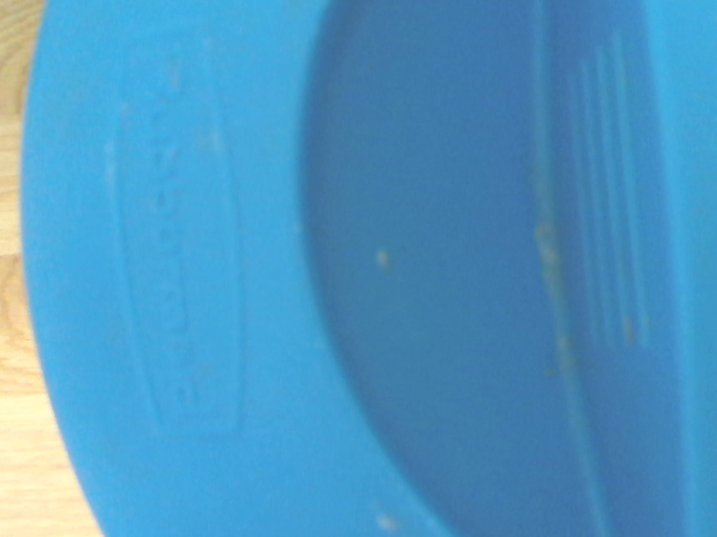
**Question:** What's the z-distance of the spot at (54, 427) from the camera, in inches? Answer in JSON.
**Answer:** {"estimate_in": 12.2}

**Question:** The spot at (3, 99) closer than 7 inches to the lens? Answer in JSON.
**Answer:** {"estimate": false}

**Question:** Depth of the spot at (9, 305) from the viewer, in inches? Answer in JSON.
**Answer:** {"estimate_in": 12.2}

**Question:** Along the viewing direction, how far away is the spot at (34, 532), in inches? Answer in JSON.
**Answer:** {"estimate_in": 12.1}

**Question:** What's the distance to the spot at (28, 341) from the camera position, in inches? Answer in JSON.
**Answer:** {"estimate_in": 12.2}

